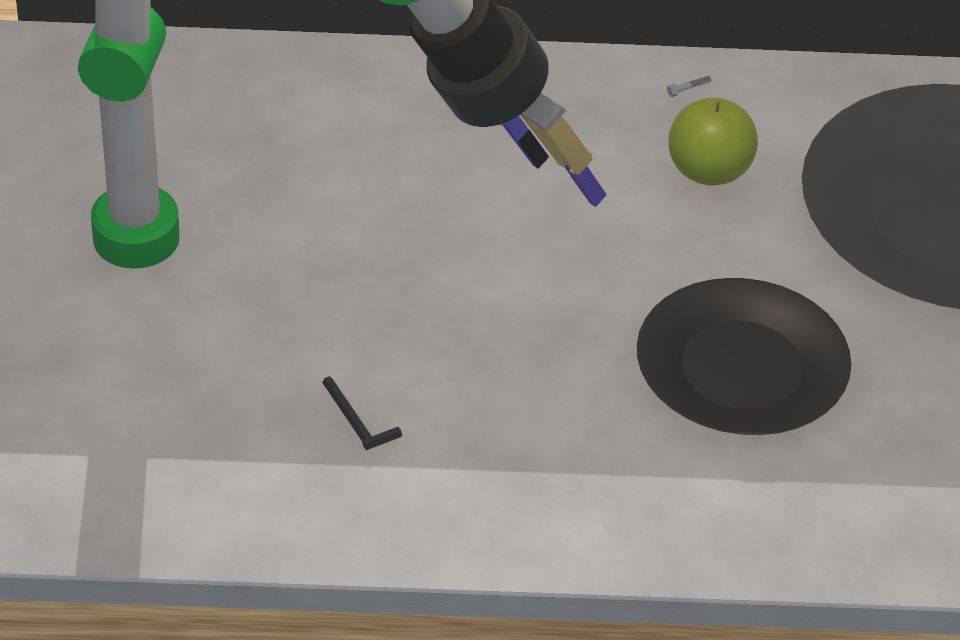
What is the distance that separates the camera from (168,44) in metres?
2.344

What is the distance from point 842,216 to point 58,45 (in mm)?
676

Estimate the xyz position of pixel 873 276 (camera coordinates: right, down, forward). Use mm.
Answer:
(307, -34, 2152)

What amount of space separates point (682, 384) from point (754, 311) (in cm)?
9.9

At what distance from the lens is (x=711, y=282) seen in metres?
2.150

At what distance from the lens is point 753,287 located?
2.150 meters

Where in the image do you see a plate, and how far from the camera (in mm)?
(743, 356), 2112 mm

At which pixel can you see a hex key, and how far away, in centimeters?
[357,421], 204.7 centimeters

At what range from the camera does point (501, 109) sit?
6.267 ft

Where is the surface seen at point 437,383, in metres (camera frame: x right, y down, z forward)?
(-0.032, 0.048, 2.087)

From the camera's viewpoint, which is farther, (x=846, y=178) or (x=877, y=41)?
(x=877, y=41)

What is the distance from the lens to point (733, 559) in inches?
77.93

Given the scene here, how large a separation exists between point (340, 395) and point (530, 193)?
27.4 cm

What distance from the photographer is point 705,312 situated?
2136 mm

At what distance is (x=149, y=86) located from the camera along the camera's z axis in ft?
6.741

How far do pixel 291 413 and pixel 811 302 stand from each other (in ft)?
1.358

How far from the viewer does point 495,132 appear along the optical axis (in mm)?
2283

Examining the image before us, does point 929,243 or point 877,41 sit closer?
point 929,243

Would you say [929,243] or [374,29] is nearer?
[929,243]
